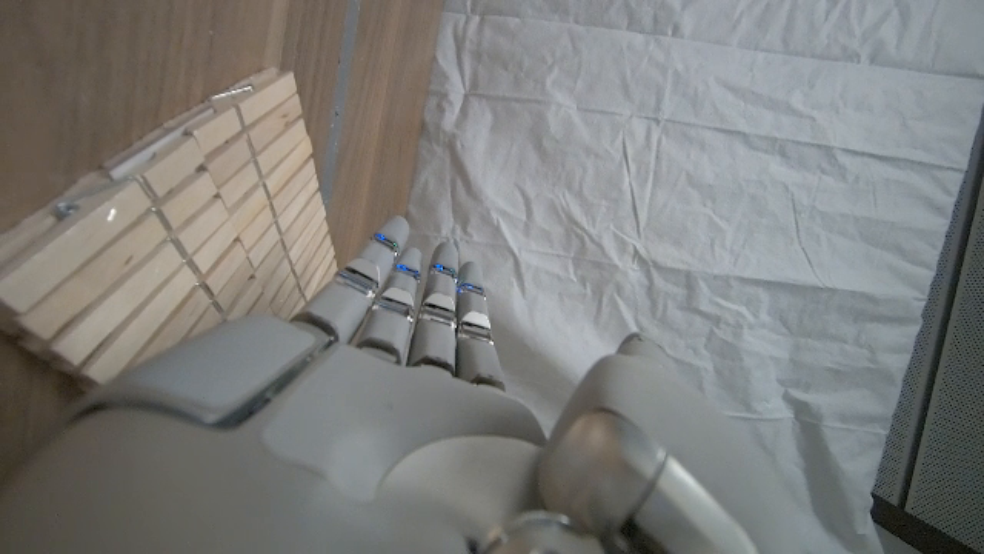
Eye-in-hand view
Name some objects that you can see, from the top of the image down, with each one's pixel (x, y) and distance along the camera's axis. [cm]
- light wooden block: [260, 102], 16.5 cm
- light wooden block: [277, 120], 17.8 cm
- light wooden block: [211, 133], 14.1 cm
- light wooden block: [275, 153], 18.1 cm
- light wooden block: [300, 154], 20.2 cm
- light wooden block: [223, 162], 14.9 cm
- light wooden block: [171, 165], 12.6 cm
- light wooden block: [246, 177], 16.4 cm
- light wooden block: [303, 179], 21.0 cm
- white cloth sheet: [763, 191], 52.0 cm
- light wooden block: [177, 206], 13.1 cm
- light wooden block: [243, 213], 16.6 cm
- light wooden block: [271, 237], 19.0 cm
- light wooden block: [234, 256], 16.6 cm
- light wooden block: [234, 287], 16.9 cm
- light wooden block: [196, 302], 14.8 cm
- light wooden block: [88, 331], 11.0 cm
- light wooden block: [113, 357], 11.8 cm

